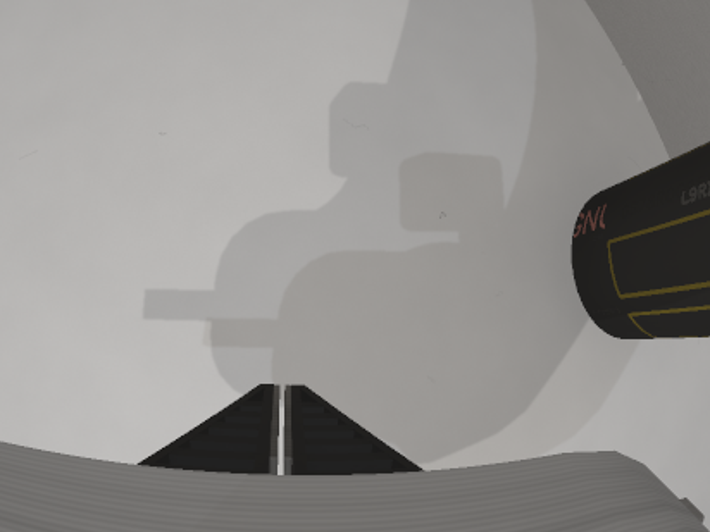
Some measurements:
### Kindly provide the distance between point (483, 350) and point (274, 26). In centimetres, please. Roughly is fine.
about 15 centimetres

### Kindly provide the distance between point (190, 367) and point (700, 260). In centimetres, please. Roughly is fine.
about 16 centimetres

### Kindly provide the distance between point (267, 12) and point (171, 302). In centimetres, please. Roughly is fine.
about 12 centimetres

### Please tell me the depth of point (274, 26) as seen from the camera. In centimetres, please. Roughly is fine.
about 16 centimetres

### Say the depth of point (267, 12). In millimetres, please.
about 164 millimetres

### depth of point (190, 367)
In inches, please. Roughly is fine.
about 6 inches

